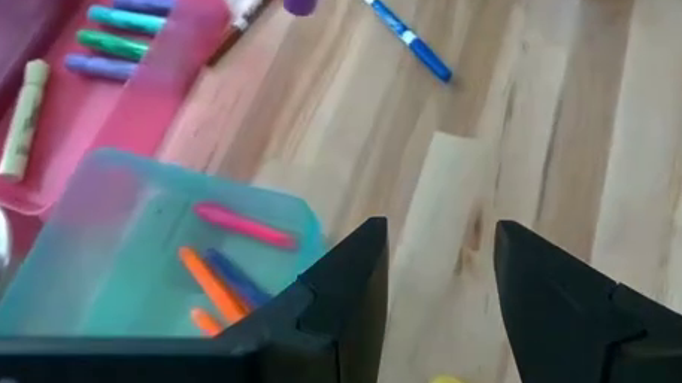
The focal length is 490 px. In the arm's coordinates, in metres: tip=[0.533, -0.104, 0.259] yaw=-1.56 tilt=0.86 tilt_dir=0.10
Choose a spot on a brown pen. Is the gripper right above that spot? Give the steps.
Brown pen: pixel (248, 9)
Where the gripper would land: (459, 366)
Error right in the picture ≈ -0.182 m
Error up in the picture ≈ 0.310 m
Picture right, in the arm's axes = (cos(yaw), sin(yaw)) = (cos(-1.56), sin(-1.56)) = (0.011, -1.000)
Picture up, in the arm's axes = (-sin(yaw), cos(yaw)) = (1.000, 0.011)
Move = error right * picture right + error up * picture up = -0.182 * (0.011, -1.000) + 0.310 * (1.000, 0.011) = (0.308, 0.185) m
Goal = tip + move = (0.533, -0.104) + (0.308, 0.185) = (0.841, 0.081) m
Length of the move = sqrt(0.308^2 + 0.185^2) = 0.359 m
Lined up (within 0.02 m)? 0.359 >= 0.02, so no
